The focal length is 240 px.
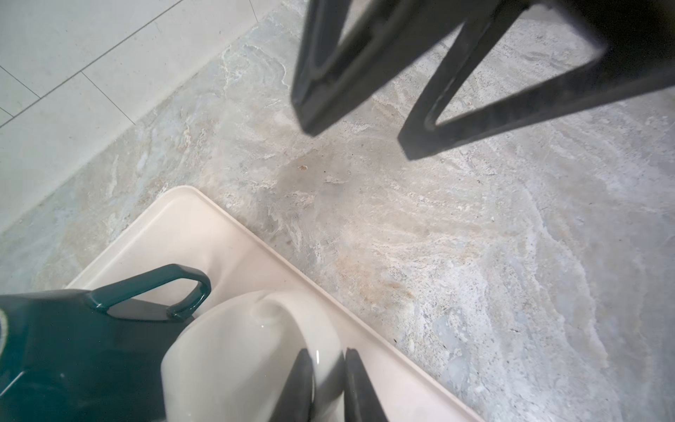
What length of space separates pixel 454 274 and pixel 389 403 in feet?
0.33

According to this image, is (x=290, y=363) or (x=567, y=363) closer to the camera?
(x=290, y=363)

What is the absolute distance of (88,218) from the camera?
0.29m

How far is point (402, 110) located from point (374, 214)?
133 mm

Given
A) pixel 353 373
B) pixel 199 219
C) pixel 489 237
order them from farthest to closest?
pixel 199 219, pixel 489 237, pixel 353 373

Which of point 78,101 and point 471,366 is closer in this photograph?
point 471,366

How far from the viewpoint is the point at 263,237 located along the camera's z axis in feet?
0.76

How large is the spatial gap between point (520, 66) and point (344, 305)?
32.0cm

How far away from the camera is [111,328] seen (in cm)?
13.2

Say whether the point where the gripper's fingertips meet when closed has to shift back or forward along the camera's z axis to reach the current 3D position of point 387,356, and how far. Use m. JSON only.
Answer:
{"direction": "forward", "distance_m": 0.072}

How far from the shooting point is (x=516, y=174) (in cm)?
21.5

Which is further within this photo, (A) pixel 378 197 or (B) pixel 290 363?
(A) pixel 378 197

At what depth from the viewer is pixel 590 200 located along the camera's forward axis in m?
0.19

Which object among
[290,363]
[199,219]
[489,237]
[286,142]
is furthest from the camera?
[286,142]

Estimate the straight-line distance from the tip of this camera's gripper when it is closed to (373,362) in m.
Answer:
0.09

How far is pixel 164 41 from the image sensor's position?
37.8 centimetres

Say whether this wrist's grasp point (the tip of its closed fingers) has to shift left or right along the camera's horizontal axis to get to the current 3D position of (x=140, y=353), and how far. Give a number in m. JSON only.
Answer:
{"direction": "left", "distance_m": 0.112}

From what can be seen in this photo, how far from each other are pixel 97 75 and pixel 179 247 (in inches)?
11.84

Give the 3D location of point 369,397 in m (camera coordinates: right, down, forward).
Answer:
(0.012, 0.046, 0.066)

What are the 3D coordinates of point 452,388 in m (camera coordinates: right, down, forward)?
(0.082, 0.103, 0.155)

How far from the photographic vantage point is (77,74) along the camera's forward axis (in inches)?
12.79

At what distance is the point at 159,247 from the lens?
0.813 feet

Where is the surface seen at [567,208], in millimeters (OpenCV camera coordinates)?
(198, -10, 194)

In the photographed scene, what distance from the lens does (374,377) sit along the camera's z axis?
16.4 cm

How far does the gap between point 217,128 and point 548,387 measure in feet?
1.33

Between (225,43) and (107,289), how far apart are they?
470 millimetres

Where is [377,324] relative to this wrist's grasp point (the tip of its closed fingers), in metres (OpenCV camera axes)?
(0.038, 0.023, 0.085)
